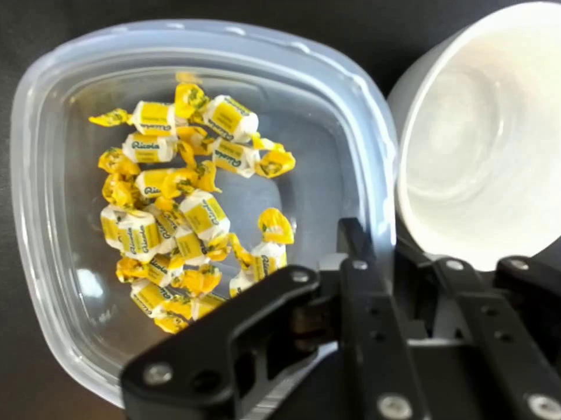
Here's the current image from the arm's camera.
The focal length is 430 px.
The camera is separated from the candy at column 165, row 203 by 7.6 inches.
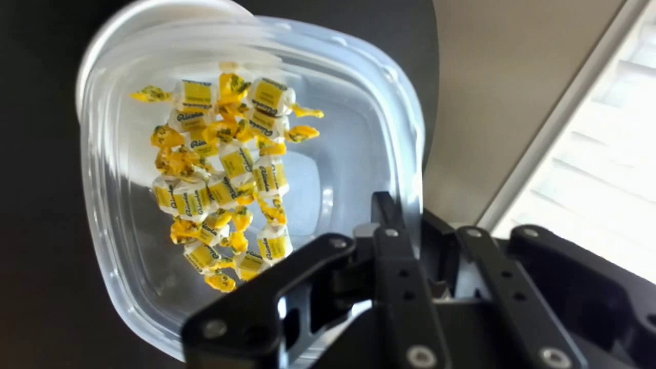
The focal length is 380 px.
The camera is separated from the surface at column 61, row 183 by 12.6 inches.
